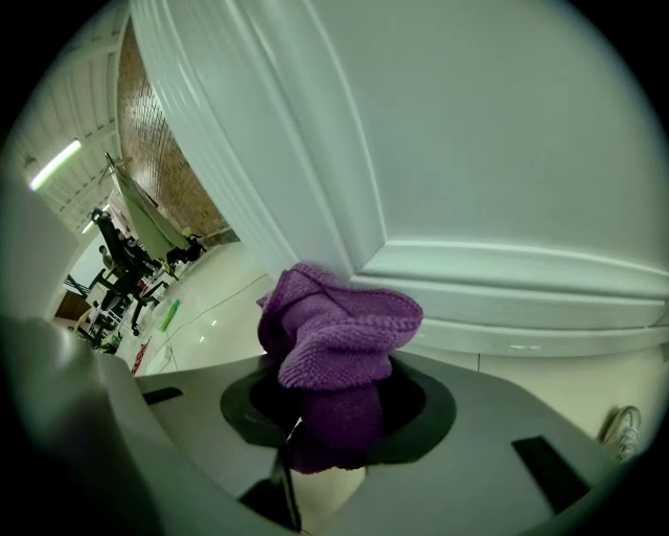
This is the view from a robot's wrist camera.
**Which is nearer in depth, the purple cloth seen at [339, 334] or point [279, 288]? Use a full sentence.**
Comparing how far the purple cloth seen at [339, 334] and point [279, 288] are from the camera, the nearer is the purple cloth seen at [339, 334].

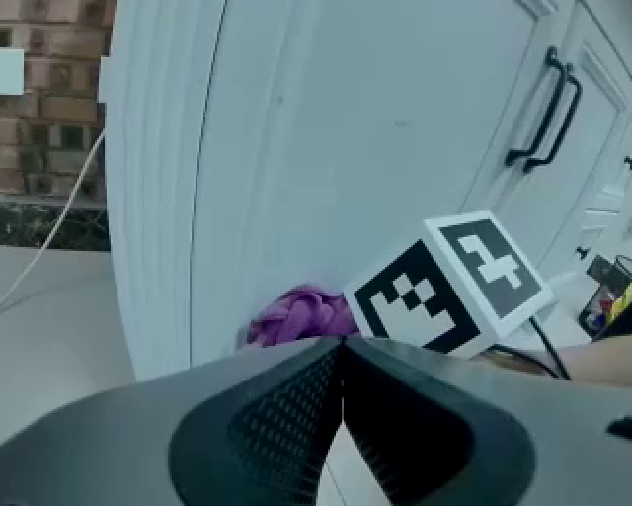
**Which is nearer in depth, point [313, 70] or the cloth seen at [301, 319]? Use a full sentence.**
Comparing how far point [313, 70] and the cloth seen at [301, 319] are from the camera, the nearer is point [313, 70].

